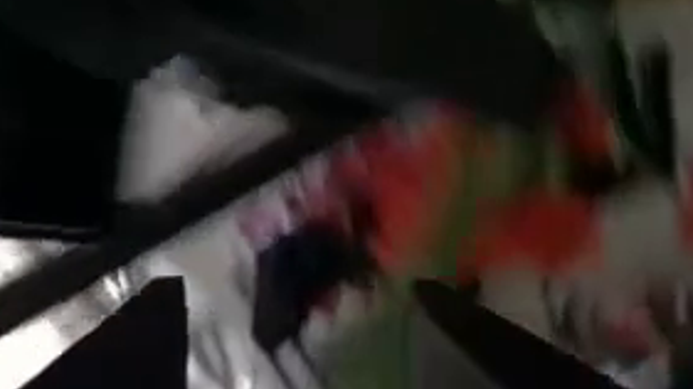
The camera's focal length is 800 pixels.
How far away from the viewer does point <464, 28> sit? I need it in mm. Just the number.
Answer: 129
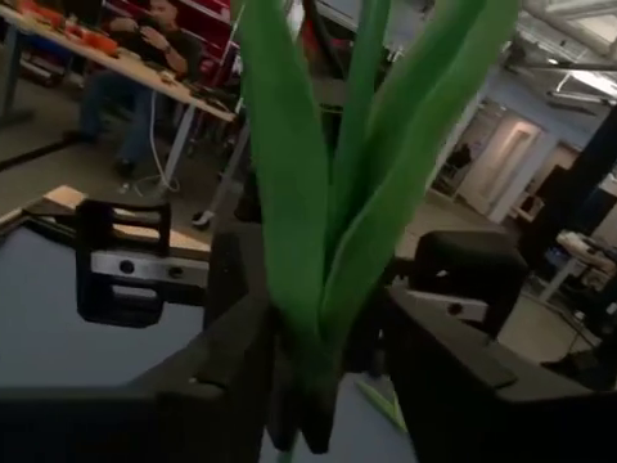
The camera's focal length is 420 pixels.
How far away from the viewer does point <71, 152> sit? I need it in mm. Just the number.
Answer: 2933
